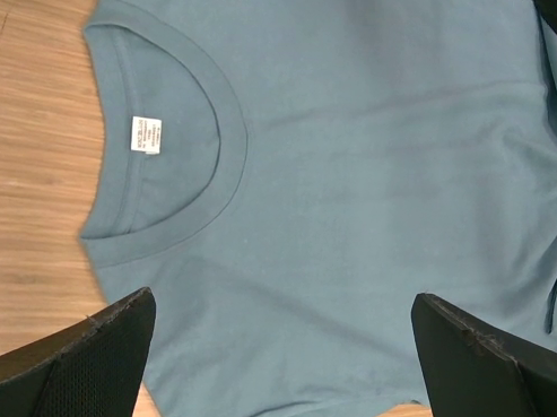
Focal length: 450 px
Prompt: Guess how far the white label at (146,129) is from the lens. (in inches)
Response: ~13.1 in.

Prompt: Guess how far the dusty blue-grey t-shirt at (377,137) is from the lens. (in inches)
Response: ~16.7 in.

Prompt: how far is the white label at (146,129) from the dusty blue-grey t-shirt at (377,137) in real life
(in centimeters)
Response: ~21.2 cm.

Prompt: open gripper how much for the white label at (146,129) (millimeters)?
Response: ~20 mm.

